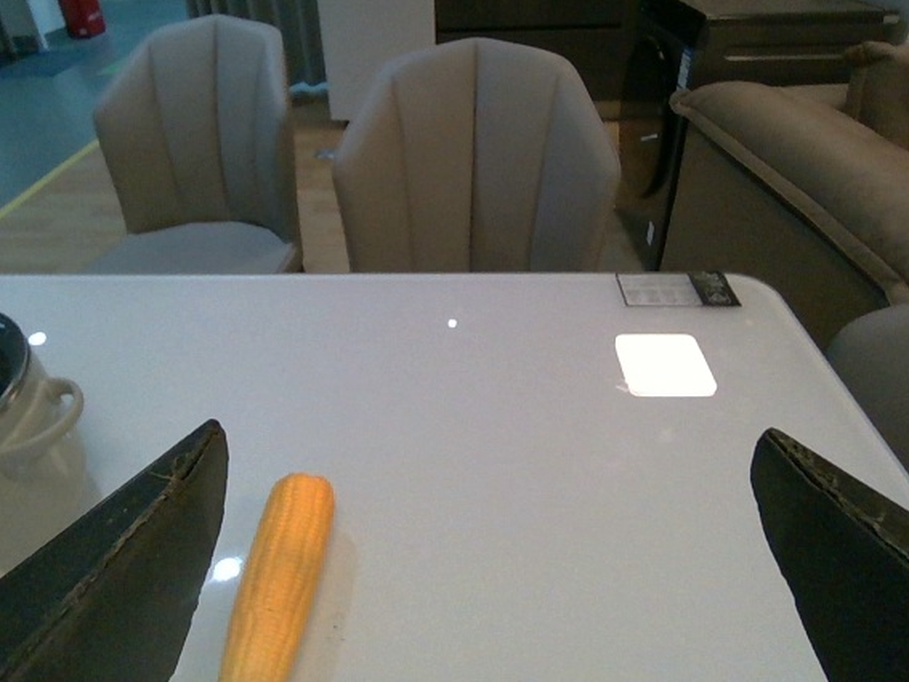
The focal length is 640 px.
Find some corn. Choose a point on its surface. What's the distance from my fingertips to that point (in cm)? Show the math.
Where the fingertips would meet: pixel (486, 448), depth ≈ 10.0 cm
Corn: pixel (279, 570), depth ≈ 40.9 cm
Ahead = object depth - fingertip depth = 40.9 - 10.0 = 30.9 cm
Right of the fingertips ≈ -10.9 cm
Down from the fingertips ≈ 14.8 cm
Distance = √(ahead² + right² + down²) = √(30.9² + (-10.9)² + 14.8²) = 36.0 cm
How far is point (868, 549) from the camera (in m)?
0.076
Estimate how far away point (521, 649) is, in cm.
42.2
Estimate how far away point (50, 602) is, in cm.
6.4
